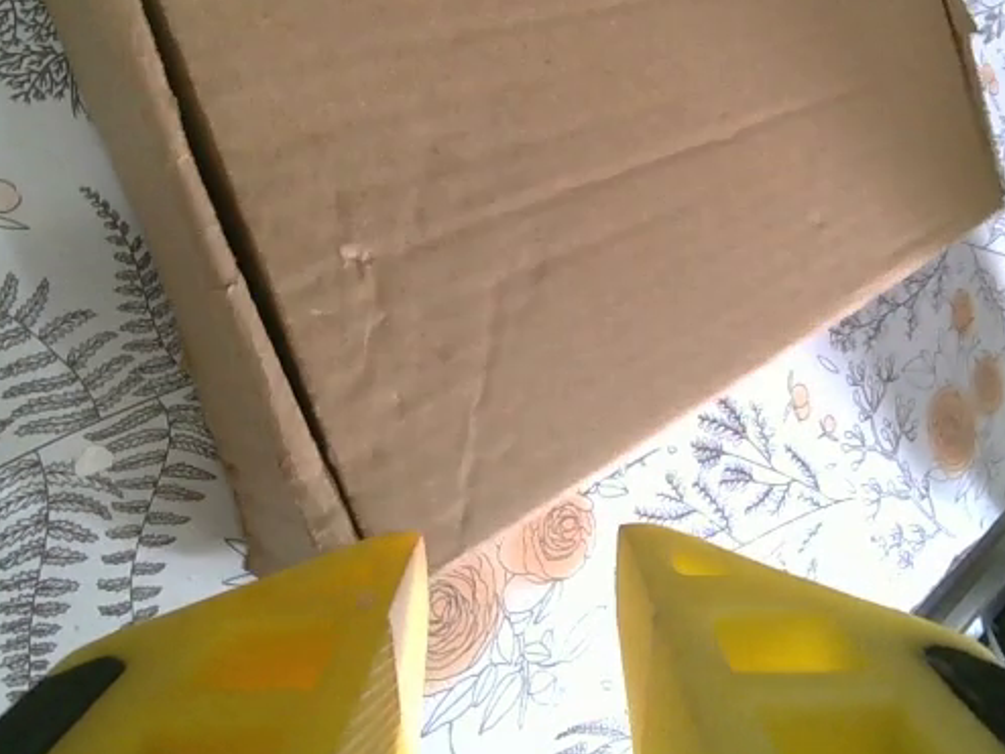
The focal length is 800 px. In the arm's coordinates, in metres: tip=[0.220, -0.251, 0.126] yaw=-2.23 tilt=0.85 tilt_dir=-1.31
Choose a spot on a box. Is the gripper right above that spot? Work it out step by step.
Box: pixel (517, 108)
Where the gripper would land: (353, 527)
Gap right in the image ≈ 0.033 m
Gap up in the image ≈ 0.082 m
Image right, in the arm's axes = (cos(yaw), sin(yaw)) = (cos(-2.23), sin(-2.23)) = (-0.612, -0.790)
Image up, in the arm's axes = (-sin(yaw), cos(yaw)) = (0.790, -0.612)
Move = gap right × image right + gap up × image up = 0.033 × (-0.612, -0.790) + 0.082 × (0.790, -0.612) = (0.045, -0.076) m
New position = tip + move = (0.220, -0.251) + (0.045, -0.076) = (0.265, -0.327) m
Distance to move = √(0.045² + (-0.076)²) = 0.088 m
Lined up (within 0.02 m)? 0.088 ≥ 0.02, so no
